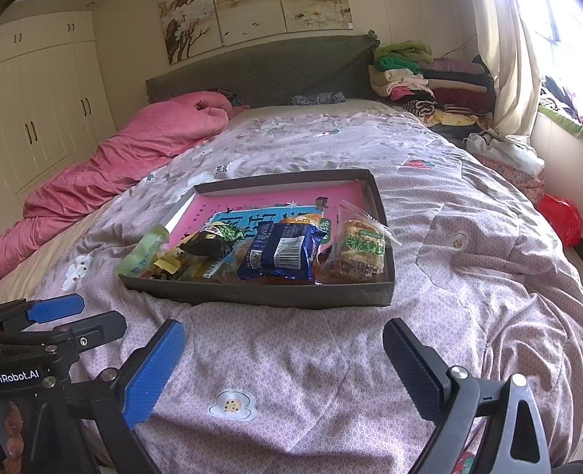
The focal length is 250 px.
(1) Let me know the depth of pixel (449, 331).
Solution: 16.1 centimeters
(2) Let me know the depth of pixel (326, 392).
Solution: 15.0 centimeters
(3) Let me know the depth of pixel (440, 295).
Solution: 19.4 centimeters
(4) Let me know the depth of pixel (161, 131).
Solution: 71.9 centimeters
(5) Let me know the depth of pixel (192, 426).
Solution: 13.1 centimeters
(6) Let me know the depth of pixel (384, 421).
Solution: 12.0 centimeters
(7) what depth is pixel (379, 413) at
Solution: 12.5 centimeters
(8) Give an estimate of the distance between pixel (440, 295) and pixel (449, 331).
Solution: 4.0 centimeters
